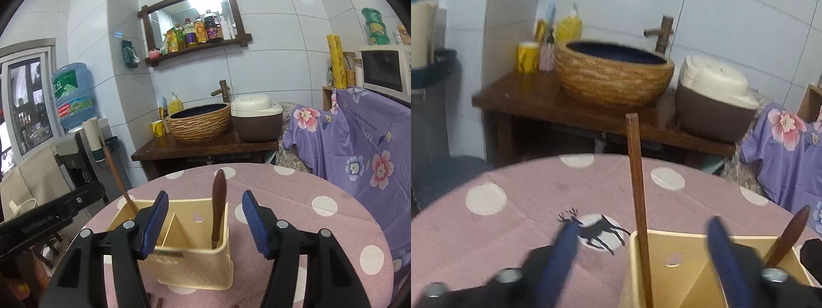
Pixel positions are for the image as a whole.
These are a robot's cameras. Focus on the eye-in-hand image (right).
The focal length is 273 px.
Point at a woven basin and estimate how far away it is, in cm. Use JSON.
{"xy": [612, 72], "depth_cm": 68.2}
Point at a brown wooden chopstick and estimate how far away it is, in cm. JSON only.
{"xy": [640, 209], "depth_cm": 17.6}
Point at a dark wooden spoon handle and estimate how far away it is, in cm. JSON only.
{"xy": [786, 236], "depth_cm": 19.9}
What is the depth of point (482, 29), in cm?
63.6
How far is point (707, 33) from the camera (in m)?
1.022
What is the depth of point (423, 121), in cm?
64.1
